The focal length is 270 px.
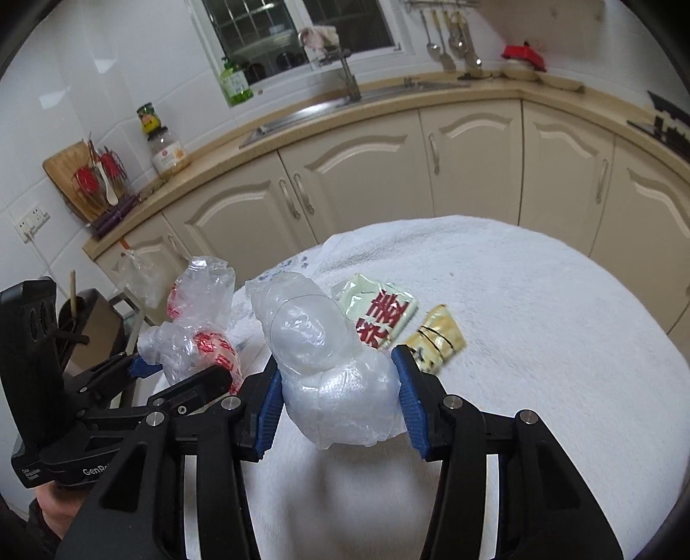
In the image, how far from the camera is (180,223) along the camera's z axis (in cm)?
73.4

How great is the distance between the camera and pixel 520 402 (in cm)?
14.0

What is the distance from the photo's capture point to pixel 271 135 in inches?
26.69

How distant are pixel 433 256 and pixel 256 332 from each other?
197mm

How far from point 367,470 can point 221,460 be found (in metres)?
0.132

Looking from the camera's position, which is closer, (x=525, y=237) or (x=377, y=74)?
(x=525, y=237)

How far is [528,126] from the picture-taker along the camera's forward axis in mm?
630

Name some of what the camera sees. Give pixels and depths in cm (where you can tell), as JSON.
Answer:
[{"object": "white towel cover", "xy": [539, 323], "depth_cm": 17.2}, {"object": "sink", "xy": [345, 101]}, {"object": "dark bin", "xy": [92, 318]}]

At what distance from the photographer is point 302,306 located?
10.3 cm

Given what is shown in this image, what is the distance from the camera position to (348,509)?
12.7 centimetres

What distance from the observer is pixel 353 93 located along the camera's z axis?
35.83 inches

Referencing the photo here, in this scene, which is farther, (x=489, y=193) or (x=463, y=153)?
(x=489, y=193)

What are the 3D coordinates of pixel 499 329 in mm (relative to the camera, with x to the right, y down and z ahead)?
(130, 38, 183)

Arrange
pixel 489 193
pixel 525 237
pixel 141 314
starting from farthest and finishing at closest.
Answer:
pixel 489 193
pixel 141 314
pixel 525 237

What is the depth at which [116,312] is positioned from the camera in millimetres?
563

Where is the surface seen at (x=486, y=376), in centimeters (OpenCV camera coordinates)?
(10.8, 6.9, 16.3)

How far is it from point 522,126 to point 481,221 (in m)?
0.805

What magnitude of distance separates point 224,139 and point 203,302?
118.2 cm
